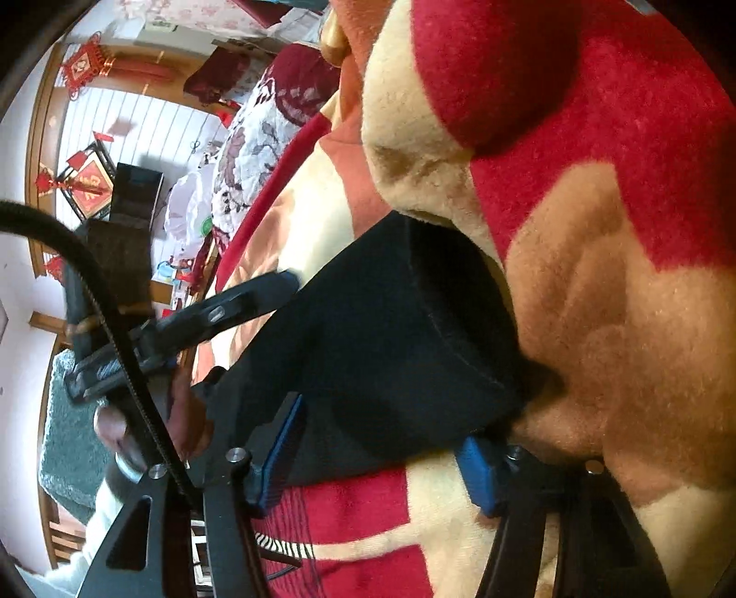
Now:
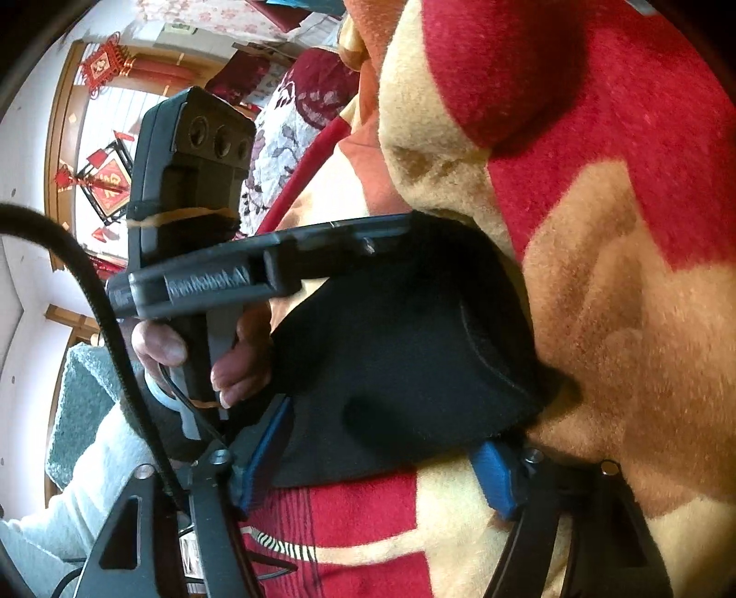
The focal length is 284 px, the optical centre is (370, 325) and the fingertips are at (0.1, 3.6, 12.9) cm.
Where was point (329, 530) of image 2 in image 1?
[324, 527]
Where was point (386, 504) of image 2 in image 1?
[377, 500]
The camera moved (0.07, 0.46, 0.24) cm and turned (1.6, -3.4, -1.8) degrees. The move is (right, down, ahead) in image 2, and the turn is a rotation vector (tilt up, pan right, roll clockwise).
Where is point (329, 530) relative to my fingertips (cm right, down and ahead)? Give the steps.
In image 1: (324, 527)
Lens distortion: too large to triangulate
Estimated depth: about 13.6 cm
Right of the camera: about -2.5 cm
Down from the camera: about 12.3 cm
From the fingertips = (right, down, depth) - fingertips = (-2.5, 12.3, 13.6) - (0.1, 3.6, 12.9) = (-2.6, 8.7, 0.7) cm
Would closing now pinch that exact spot? no
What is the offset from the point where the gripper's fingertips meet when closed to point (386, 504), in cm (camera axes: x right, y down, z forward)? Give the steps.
In image 1: (377, 500)
Lens distortion: too large to triangulate
Estimated depth: about 11.5 cm
Right of the camera: about 0.8 cm
Down from the camera: about 8.5 cm
From the fingertips = (right, down, depth) - fingertips = (0.8, 8.5, 11.5) - (0.1, 3.6, 12.9) = (0.7, 4.9, -1.4) cm
Would closing now pinch that exact spot? no
